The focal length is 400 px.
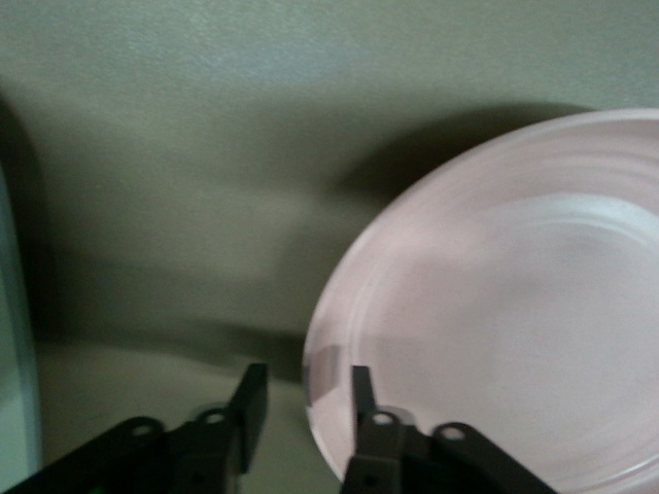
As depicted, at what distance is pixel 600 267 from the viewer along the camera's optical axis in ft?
0.51

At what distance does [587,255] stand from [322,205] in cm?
10.4

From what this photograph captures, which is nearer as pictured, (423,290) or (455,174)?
(455,174)

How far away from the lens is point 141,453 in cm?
10.4

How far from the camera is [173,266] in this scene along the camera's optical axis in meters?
0.16

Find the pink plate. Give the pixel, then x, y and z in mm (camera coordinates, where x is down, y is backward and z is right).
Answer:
(495, 329), at (33, -166, 68)

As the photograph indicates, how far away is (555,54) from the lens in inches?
5.08

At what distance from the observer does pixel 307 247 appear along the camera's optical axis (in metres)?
0.16

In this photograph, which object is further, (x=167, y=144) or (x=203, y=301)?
(x=203, y=301)

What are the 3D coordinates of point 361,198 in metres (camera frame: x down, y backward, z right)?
(-0.020, -0.148, 0.011)

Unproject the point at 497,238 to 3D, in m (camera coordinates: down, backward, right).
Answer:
(-0.005, -0.152, 0.063)

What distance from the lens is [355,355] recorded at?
0.17 m

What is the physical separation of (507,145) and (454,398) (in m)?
0.11

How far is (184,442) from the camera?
11.0cm

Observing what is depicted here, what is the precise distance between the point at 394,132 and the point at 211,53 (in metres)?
0.07

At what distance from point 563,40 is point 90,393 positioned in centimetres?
23.8

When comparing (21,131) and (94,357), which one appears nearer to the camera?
(21,131)

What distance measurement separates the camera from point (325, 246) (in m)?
0.16
